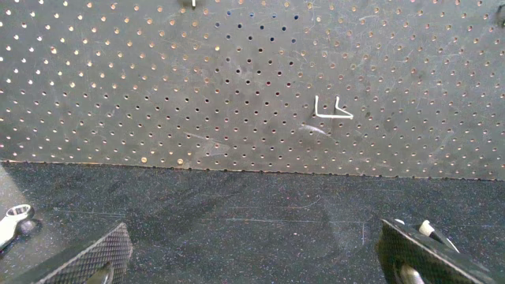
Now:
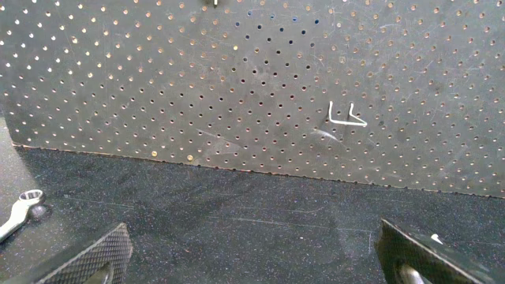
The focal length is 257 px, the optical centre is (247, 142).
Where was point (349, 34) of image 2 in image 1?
[329, 28]
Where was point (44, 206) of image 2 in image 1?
[33, 220]
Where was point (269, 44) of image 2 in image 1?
[251, 43]
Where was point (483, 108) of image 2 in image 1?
[466, 93]
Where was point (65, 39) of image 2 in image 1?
[44, 50]
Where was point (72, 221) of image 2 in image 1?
[62, 233]
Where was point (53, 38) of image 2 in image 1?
[31, 49]
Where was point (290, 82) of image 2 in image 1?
[275, 79]
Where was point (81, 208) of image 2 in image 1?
[72, 220]
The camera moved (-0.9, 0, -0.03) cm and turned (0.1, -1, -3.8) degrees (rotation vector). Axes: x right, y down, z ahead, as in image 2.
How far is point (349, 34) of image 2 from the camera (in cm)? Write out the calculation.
Match in image 1: (329, 28)
Lens distortion: small
Without the rotation = (329, 28) rotated by (-0.1, 1, 3.8) degrees = (341, 34)
Shift in x = 341 - 349 = -8 px, too small to triangulate
Depth ≈ 29.6 cm
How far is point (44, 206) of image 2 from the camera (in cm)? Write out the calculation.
Match in image 1: (33, 220)
Lens distortion: small
Without the rotation = (33, 220) rotated by (-0.1, 1, 3.8) degrees = (36, 205)
Shift in x = 36 - 44 = -8 px, too small to triangulate
Depth ≈ 28.5 cm
